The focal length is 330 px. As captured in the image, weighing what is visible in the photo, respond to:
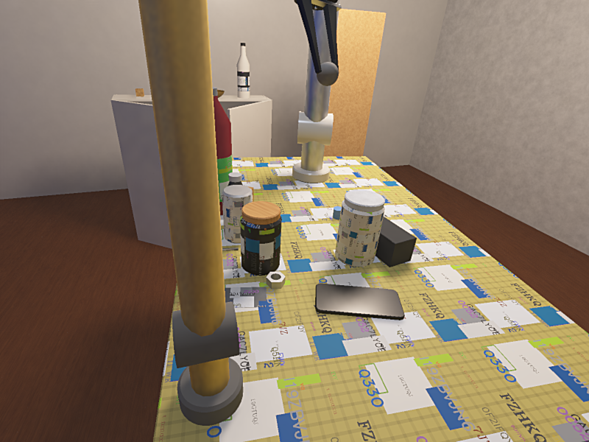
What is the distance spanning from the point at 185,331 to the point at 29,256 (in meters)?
2.145

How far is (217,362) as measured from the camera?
378 millimetres

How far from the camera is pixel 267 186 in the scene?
3.490 ft

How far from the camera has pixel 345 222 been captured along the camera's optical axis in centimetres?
67.0

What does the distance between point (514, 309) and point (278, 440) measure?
49.8 cm

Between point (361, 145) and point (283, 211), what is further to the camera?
point (361, 145)

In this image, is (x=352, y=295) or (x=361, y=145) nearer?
(x=352, y=295)

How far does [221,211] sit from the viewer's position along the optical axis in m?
0.870

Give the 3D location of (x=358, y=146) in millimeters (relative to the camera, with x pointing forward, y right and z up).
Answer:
(2192, 423, 496)

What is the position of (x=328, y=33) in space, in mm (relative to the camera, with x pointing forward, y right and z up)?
(603, 63, 343)

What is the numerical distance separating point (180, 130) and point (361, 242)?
1.592ft

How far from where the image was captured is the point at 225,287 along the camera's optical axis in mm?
624

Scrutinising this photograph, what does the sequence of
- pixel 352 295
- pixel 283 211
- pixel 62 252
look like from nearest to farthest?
pixel 352 295, pixel 283 211, pixel 62 252

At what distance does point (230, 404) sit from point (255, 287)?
0.814 ft

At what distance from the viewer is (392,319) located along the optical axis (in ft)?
1.886

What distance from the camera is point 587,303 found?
185.9cm

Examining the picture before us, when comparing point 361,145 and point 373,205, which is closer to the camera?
point 373,205

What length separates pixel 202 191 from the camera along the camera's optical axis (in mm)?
284

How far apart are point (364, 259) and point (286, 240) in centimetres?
19.2

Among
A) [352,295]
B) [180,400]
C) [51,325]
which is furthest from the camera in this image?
[51,325]

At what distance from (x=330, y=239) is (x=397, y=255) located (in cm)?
16.7

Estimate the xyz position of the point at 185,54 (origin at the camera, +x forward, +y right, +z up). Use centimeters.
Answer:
(23.6, -7.8, 11.9)

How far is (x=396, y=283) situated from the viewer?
2.189 feet
